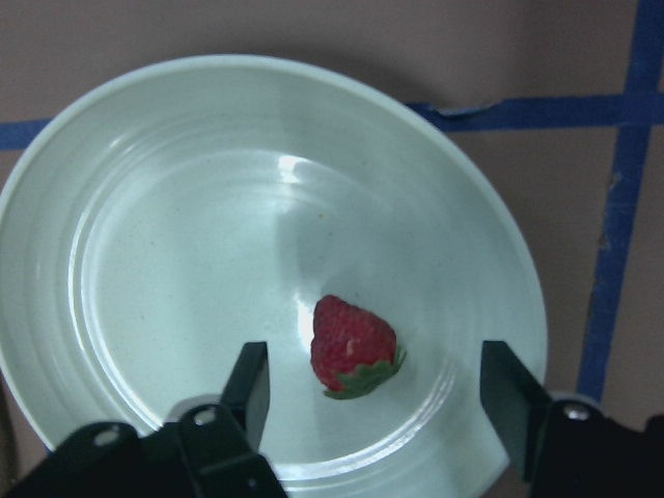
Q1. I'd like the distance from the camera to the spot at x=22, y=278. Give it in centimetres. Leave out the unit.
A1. 18.3

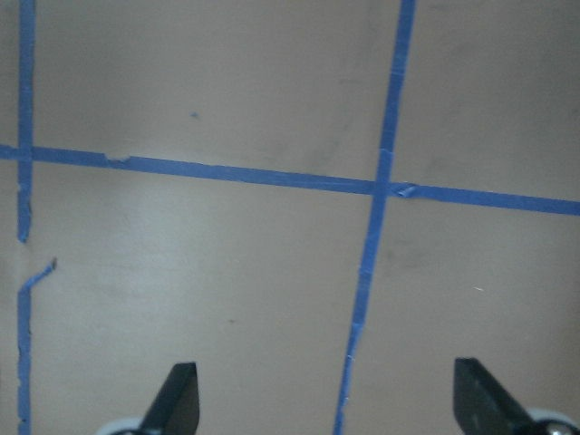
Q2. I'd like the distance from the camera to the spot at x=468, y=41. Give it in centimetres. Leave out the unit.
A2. 27.6

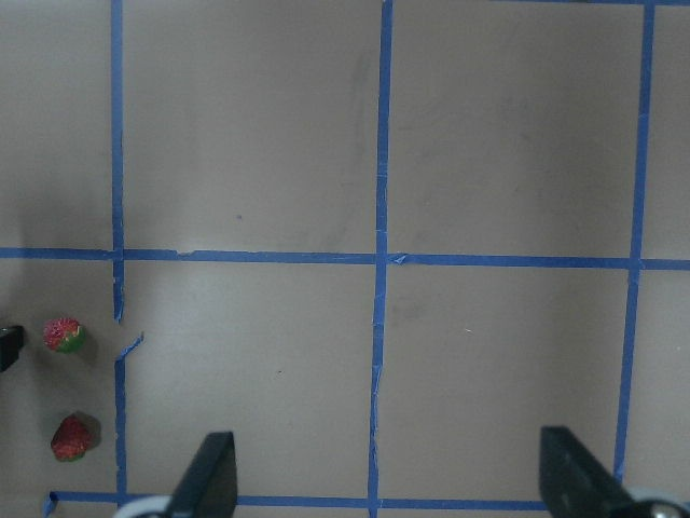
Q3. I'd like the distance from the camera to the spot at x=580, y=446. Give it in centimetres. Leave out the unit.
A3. 13.2

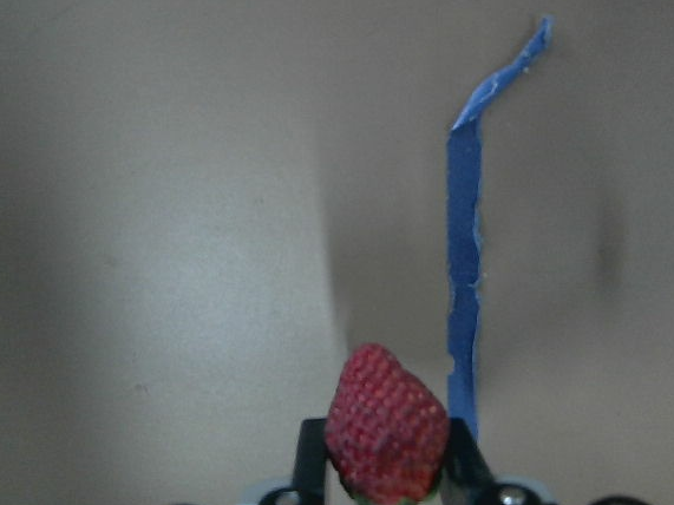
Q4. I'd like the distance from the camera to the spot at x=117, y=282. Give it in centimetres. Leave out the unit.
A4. 17.3

